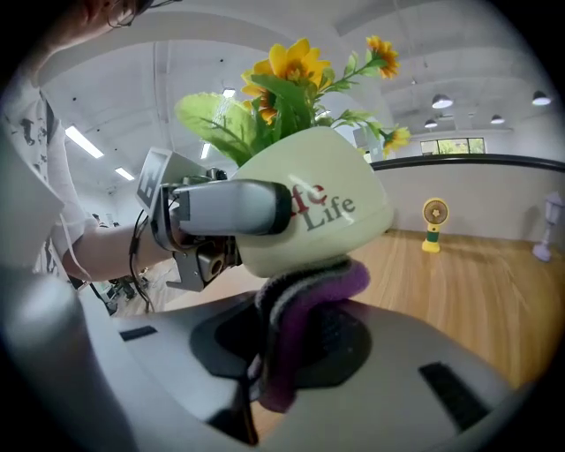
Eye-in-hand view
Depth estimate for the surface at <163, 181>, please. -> 0.105 m
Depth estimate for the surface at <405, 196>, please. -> 0.362 m
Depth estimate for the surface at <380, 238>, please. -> 0.416 m
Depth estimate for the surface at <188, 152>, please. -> 3.819 m
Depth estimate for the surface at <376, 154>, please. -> 3.453 m
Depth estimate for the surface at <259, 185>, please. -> 0.070 m
